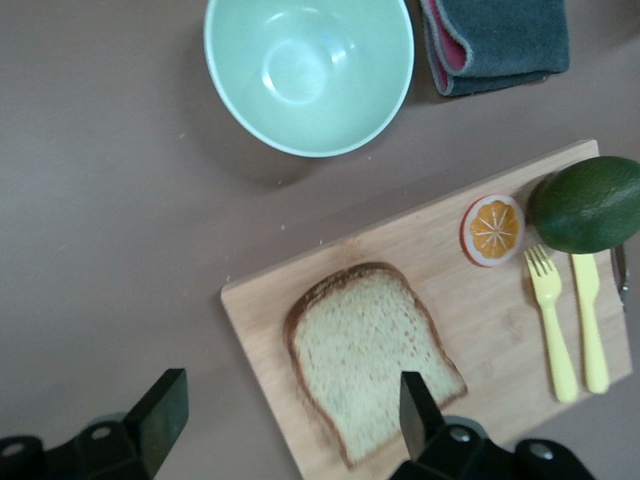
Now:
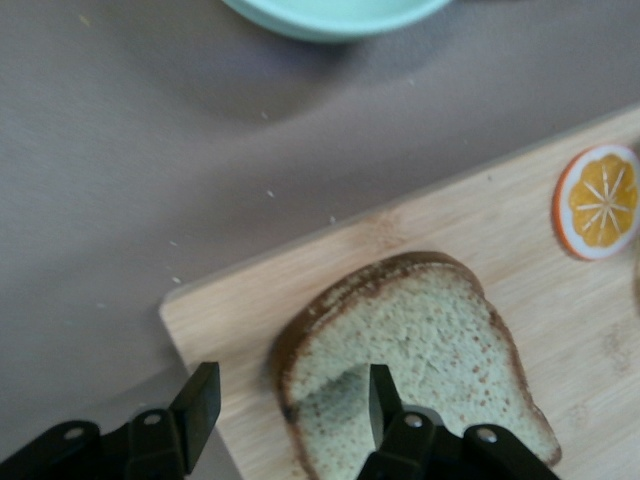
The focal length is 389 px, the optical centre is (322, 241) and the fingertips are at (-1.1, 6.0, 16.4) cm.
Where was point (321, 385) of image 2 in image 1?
[312, 339]
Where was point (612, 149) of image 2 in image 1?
[498, 197]
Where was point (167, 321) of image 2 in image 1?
[224, 302]
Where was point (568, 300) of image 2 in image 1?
[475, 292]
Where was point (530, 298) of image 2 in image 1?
[448, 291]
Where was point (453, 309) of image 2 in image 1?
[390, 297]
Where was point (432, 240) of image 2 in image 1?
[381, 255]
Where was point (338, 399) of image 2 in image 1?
[322, 348]
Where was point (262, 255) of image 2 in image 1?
[279, 264]
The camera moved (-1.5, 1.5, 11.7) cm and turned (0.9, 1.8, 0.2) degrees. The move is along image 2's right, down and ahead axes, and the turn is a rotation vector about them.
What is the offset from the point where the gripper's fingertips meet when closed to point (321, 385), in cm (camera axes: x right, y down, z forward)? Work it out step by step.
Match in image 1: (312, 339)
Lens distortion: small
Corrected for the turn = (312, 339) rotated by (-0.9, -1.8, -0.2) degrees = (300, 346)
Disparity in y = 346 - 385 = -39 px
Pixels from centre = 346 - 241 = 105 px
Depth = (focal length * move down - pixels from centre * move ahead) / disparity = (389 * 1.5 - 105 * 11.7) / (-39) = (583.5 - 1228.5) / (-39) = -645 / (-39) = 16.5 cm
Right of the camera = (x - centre x) * depth / focal length = (321 - 322) * 16.5 / 389 = 0.0 cm
Down from the camera = (y - centre y) * depth / focal length = (385 - 241) * 16.5 / 389 = 6.1 cm
From the fingertips = (right, down, depth) - fingertips = (0.0, 6.1, 16.5) - (-1.1, 6.0, 16.4) = (1.1, 0.1, 0.1) cm
If I closed now, would that point be between the fingertips? yes
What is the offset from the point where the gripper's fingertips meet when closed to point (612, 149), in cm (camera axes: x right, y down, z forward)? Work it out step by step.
Match in image 1: (498, 197)
Lens distortion: small
Corrected for the turn = (498, 197) rotated by (-0.9, -1.8, -0.2) degrees = (483, 203)
Disparity in x = 483 - 612 = -129 px
Pixels from centre = 483 - 322 = 161 px
Depth = (focal length * move right - pixels from centre * move ahead) / disparity = (389 * (-1.5) - 161 * 11.7) / (-129) = (-583.5 - 1883.7) / (-129) = -2467.2 / (-129) = 19.1 cm
Right of the camera ≈ 14.5 cm
Down from the camera ≈ -4.6 cm
From the fingertips = (right, down, depth) - fingertips = (14.5, -4.6, 19.1) - (-1.1, 6.0, 16.4) = (15.6, -10.6, 2.7) cm
If I closed now, would that point be between the fingertips? no
